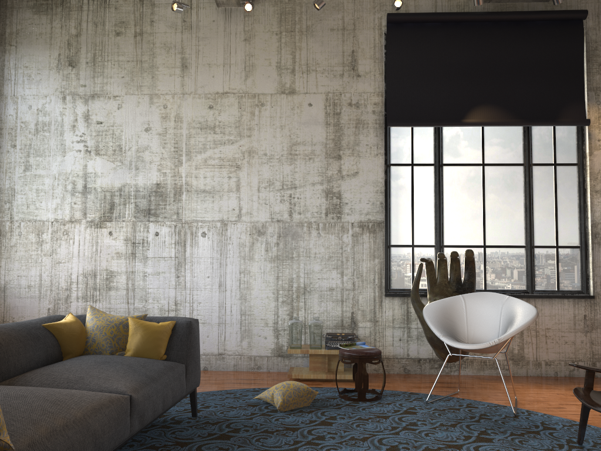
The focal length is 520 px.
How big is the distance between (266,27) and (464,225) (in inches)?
141

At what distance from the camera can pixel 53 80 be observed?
681 cm

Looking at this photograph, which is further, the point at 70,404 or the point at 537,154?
the point at 537,154

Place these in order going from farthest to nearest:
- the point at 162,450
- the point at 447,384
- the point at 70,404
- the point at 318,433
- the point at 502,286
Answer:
the point at 502,286 > the point at 447,384 > the point at 318,433 > the point at 162,450 > the point at 70,404

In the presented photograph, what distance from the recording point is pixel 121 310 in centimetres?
656

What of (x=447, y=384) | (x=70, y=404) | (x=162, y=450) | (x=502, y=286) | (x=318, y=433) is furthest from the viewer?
(x=502, y=286)

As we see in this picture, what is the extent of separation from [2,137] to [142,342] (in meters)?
4.54

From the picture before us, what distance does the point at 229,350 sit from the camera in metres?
6.47

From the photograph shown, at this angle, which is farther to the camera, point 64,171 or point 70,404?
point 64,171

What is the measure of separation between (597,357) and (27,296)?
23.3 feet

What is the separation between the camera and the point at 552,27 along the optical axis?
21.4 feet

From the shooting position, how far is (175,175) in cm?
665

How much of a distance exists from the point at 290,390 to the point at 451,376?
2518 millimetres

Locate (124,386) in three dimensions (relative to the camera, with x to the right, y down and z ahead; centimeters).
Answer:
(-102, 84, 301)

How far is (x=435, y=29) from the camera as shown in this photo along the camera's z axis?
6593 mm

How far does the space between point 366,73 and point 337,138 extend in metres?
0.92

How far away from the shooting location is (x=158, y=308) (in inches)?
258

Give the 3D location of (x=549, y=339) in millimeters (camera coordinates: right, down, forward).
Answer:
(3009, 1172, 6298)

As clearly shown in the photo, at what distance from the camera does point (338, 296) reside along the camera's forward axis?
645 centimetres

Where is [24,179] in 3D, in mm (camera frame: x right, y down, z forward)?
(-3577, -807, 6739)

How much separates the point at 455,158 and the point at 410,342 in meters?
2.38

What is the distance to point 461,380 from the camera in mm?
5949

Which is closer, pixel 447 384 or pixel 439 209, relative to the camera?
pixel 447 384
